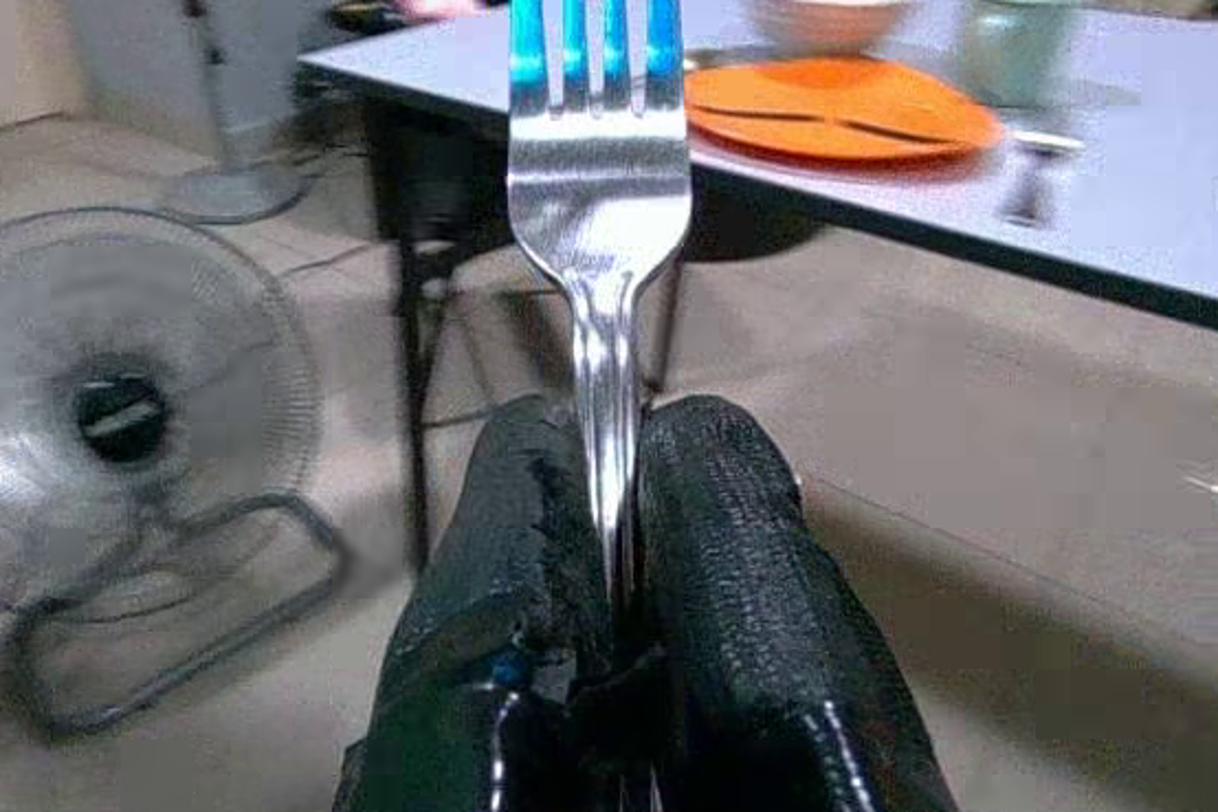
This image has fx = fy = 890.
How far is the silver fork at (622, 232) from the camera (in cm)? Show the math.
Actual size ~ 2.1 cm
Edges: (513, 232), (684, 232)
Apparent size = 684 - 513 = 171 px
Depth = focal length * actual size / apparent size = 890 * 2.1 / 171 = 10.9 cm
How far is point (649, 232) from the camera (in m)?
0.110
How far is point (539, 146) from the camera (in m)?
0.119
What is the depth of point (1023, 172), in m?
0.537
